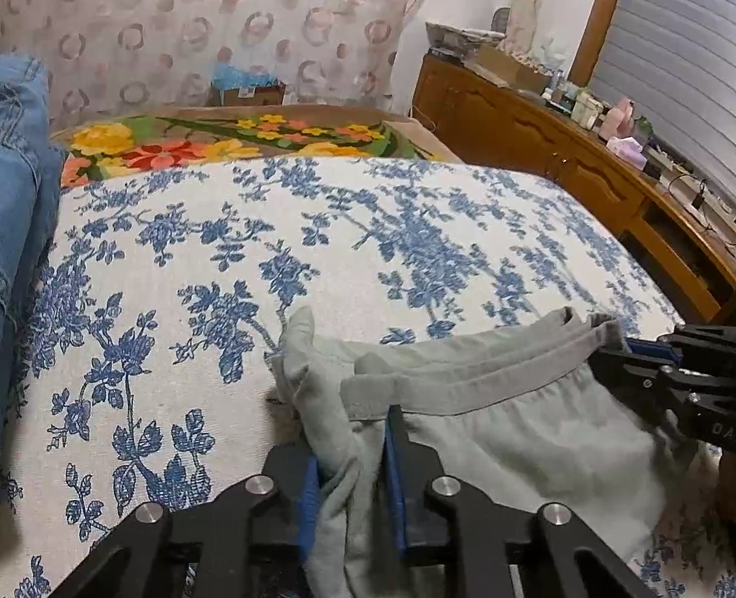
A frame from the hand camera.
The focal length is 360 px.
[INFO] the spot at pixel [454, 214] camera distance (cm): 28
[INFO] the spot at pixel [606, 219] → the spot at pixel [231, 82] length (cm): 173
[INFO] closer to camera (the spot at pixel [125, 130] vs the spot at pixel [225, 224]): spot at pixel [225, 224]
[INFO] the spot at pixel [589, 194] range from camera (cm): 117
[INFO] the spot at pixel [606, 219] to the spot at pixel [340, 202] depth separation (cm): 87
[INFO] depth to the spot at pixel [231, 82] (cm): 146
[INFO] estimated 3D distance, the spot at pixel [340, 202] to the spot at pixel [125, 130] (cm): 106
